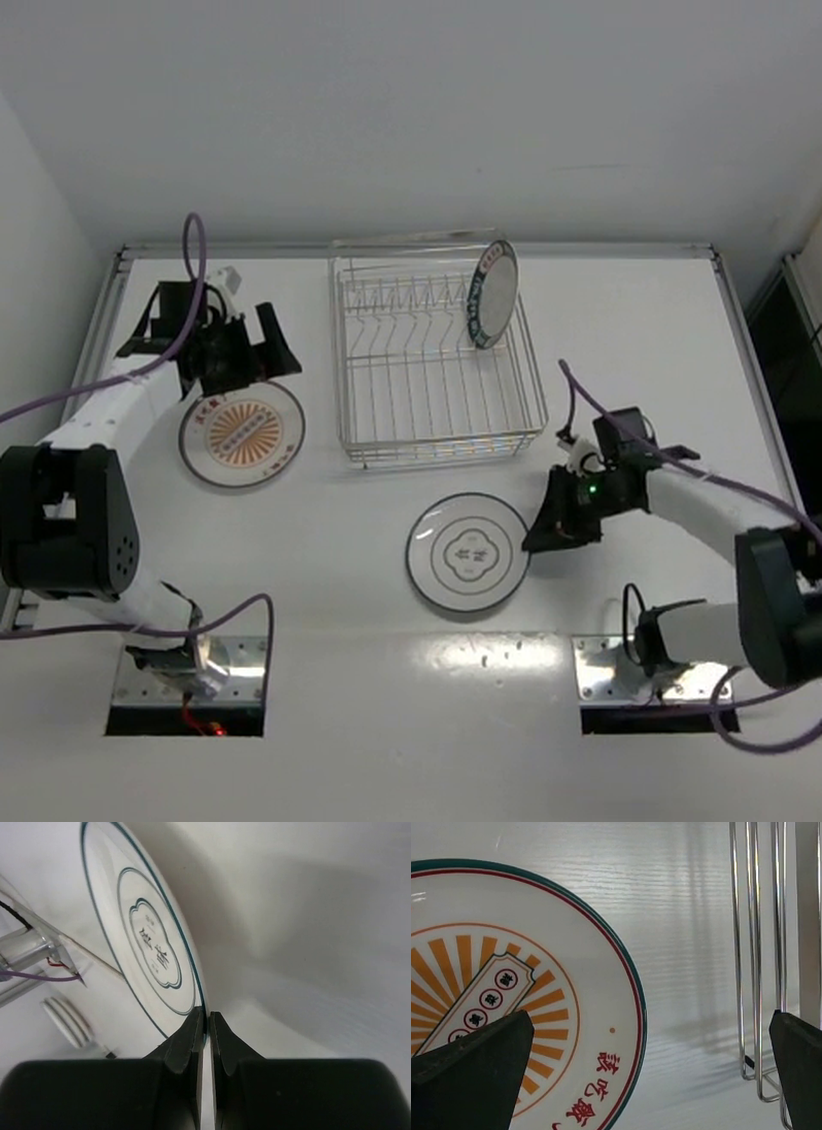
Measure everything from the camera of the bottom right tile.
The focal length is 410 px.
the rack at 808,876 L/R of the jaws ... Right
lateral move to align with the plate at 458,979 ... 10.8 cm left
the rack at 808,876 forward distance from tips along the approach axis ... 7.0 cm
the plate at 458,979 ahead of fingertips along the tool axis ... 5.7 cm
